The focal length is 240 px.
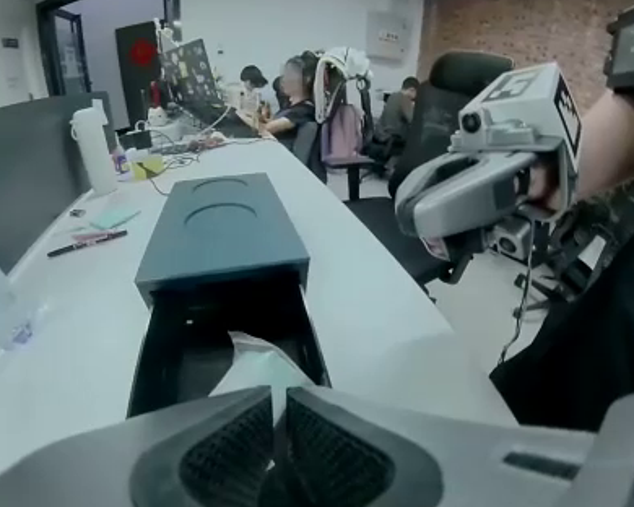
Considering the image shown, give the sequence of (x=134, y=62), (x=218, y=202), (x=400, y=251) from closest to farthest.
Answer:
1. (x=218, y=202)
2. (x=400, y=251)
3. (x=134, y=62)

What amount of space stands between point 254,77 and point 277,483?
2.793m

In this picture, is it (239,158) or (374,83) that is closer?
(239,158)

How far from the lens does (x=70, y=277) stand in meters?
0.238

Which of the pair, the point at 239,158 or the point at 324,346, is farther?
the point at 239,158

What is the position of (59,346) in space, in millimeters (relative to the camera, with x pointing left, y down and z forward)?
(264, 95, 160)

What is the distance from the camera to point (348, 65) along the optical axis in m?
1.102

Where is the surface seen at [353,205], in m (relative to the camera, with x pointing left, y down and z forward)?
(-0.162, -0.211, 1.081)

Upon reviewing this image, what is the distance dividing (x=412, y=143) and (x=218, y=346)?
115.6cm

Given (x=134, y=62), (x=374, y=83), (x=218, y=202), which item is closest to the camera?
(x=218, y=202)

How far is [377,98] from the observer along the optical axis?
3426 millimetres

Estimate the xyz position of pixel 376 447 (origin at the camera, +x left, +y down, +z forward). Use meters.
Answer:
(-0.018, 0.053, 0.057)

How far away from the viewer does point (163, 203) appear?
430mm

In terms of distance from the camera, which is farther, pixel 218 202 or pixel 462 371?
pixel 218 202

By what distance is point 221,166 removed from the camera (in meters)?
0.637

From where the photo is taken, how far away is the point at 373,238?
384 mm

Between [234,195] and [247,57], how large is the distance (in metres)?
3.370

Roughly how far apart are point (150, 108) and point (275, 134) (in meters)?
0.623

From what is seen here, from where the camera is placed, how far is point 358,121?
53.88 inches

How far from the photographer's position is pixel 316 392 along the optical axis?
0.103 metres

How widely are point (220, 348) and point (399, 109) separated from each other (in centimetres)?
314.7

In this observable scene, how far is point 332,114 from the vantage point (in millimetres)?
1266

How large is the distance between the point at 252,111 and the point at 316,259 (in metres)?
0.941
